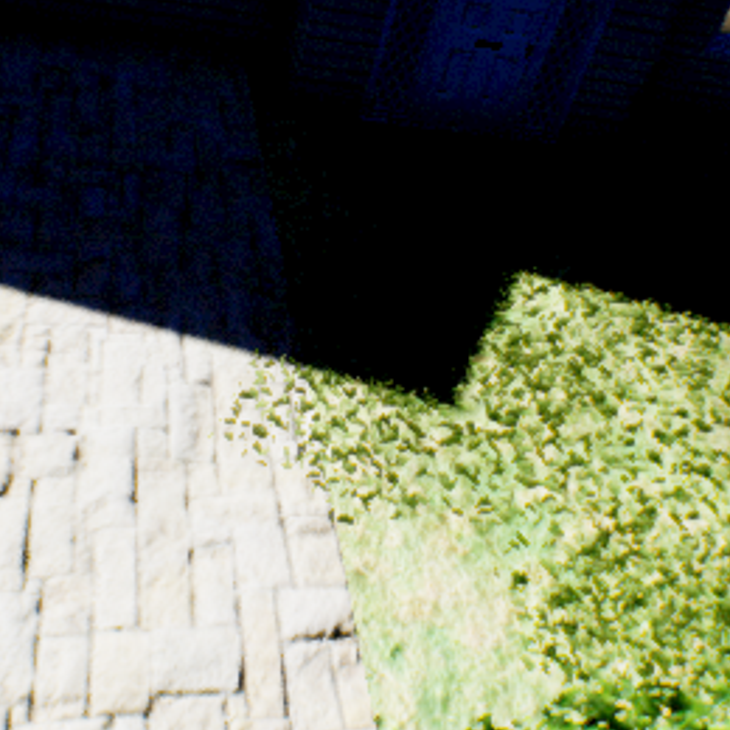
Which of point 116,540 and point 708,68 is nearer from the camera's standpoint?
point 116,540

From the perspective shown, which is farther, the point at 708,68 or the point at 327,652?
the point at 708,68

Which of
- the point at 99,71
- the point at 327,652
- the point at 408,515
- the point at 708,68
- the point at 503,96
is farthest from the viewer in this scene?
the point at 708,68

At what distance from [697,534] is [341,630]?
2.82 metres

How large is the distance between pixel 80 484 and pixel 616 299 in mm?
5270

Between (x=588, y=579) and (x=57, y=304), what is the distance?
4255mm

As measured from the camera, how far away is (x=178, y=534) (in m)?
5.57

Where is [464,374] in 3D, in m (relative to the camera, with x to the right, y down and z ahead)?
(0.80, 0.05, 7.29)

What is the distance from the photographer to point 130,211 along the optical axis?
773 centimetres

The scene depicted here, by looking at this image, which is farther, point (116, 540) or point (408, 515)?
point (408, 515)

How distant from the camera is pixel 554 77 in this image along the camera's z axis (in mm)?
12281

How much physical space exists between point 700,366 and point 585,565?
9.29 feet

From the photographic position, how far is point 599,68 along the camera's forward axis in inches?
402

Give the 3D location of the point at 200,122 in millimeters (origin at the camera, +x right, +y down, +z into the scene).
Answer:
(-1712, -2545, 9102)

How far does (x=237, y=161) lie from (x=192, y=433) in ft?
11.7

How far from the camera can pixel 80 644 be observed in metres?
4.94

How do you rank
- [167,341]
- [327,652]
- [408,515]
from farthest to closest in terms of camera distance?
[167,341], [408,515], [327,652]

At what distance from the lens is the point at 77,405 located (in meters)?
6.07

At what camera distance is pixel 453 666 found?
17.8ft

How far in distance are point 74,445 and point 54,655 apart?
4.68 feet

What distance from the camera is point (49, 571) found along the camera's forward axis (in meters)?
5.19

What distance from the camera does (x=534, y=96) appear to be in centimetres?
1163

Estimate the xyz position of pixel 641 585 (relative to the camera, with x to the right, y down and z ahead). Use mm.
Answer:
(1814, 1420, 6105)
